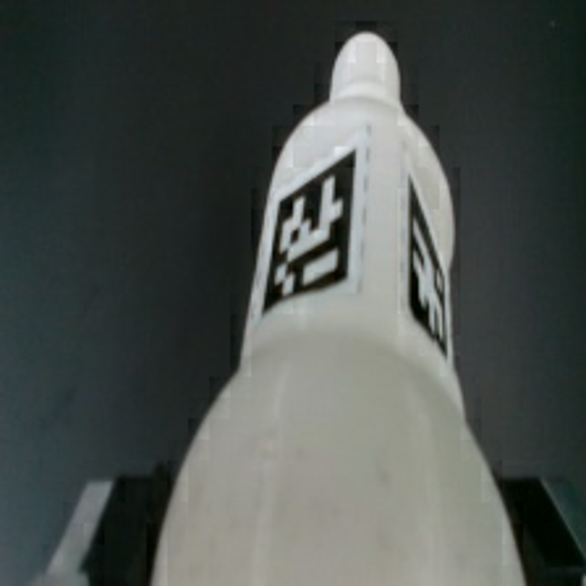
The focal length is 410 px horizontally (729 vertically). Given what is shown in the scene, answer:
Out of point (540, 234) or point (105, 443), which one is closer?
point (105, 443)

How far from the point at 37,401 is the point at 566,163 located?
0.821 feet

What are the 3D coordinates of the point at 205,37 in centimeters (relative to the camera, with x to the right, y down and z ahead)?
(-4.2, -6.5, 19.0)

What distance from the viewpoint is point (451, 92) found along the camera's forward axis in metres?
0.200

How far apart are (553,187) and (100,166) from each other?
0.694ft

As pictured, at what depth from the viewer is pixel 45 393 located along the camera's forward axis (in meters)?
0.174

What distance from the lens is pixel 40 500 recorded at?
0.172 metres

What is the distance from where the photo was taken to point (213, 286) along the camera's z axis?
18.3 cm

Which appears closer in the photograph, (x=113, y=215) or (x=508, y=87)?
(x=113, y=215)

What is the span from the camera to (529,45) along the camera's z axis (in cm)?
20.6

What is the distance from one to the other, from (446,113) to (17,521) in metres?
0.215

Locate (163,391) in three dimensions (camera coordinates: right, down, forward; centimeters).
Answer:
(-5.8, 2.5, 17.9)

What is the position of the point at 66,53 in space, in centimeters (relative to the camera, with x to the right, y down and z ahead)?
(-10.2, -5.8, 18.4)

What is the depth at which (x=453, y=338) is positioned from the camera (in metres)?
0.192

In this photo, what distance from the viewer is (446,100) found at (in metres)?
0.200

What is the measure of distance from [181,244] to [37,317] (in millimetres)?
62

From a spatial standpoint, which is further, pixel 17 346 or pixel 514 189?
pixel 514 189

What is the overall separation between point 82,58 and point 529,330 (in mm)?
217

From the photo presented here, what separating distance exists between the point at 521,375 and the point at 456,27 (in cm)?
9.9

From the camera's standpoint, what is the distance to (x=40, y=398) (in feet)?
0.570

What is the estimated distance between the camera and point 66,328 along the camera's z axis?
6.95 inches
